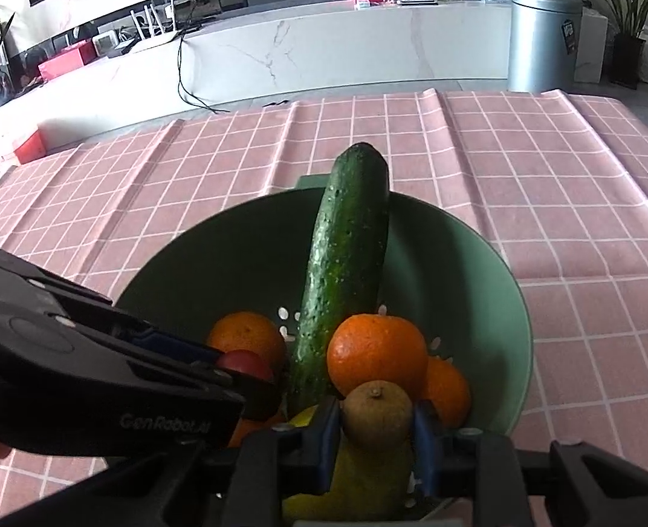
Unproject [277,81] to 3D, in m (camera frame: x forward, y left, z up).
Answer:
(1.635, 0.189, 0.693)

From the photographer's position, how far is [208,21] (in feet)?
5.412

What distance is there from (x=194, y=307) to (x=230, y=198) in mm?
185

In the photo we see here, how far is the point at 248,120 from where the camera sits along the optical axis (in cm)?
53.9

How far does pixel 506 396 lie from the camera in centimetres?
16.2

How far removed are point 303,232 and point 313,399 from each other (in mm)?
100

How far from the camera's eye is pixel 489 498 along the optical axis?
0.063 meters

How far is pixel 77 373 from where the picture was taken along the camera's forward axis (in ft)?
0.263

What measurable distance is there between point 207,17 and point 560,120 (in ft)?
5.529

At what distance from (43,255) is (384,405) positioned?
0.422 metres

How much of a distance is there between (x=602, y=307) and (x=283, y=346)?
205 millimetres

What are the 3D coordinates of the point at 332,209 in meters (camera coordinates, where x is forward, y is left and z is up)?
(0.216, -0.004, 0.026)

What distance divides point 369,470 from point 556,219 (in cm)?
26.6

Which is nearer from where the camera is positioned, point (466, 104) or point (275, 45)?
point (466, 104)

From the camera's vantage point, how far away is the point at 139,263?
0.363 meters

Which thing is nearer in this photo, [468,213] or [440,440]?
[440,440]

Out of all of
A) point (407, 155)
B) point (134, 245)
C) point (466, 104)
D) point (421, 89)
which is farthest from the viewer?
point (421, 89)

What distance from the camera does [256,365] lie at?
0.209m

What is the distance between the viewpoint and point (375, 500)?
151 mm

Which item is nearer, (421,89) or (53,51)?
(421,89)

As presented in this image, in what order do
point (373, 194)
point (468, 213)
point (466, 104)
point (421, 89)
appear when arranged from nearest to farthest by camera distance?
point (373, 194)
point (468, 213)
point (466, 104)
point (421, 89)

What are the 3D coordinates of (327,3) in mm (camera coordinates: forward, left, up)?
(1595, 13, 1037)

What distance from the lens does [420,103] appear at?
50.9 cm
